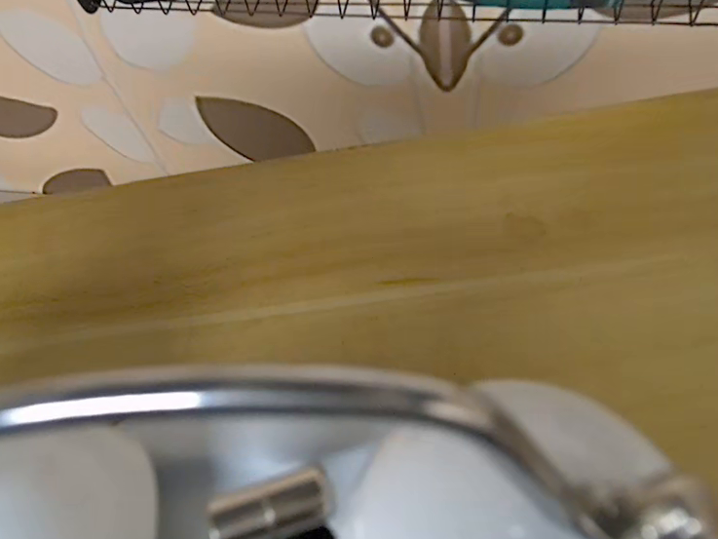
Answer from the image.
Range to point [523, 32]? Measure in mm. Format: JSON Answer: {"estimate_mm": 464}
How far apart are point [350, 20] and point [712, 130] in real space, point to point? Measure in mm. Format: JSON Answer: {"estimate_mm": 330}
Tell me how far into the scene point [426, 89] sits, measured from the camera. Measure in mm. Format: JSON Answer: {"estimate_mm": 517}
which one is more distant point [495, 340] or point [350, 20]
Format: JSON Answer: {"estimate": "point [350, 20]"}
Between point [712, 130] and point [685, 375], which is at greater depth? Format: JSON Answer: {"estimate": "point [712, 130]"}
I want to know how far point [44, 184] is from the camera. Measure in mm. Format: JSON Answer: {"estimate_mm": 702}
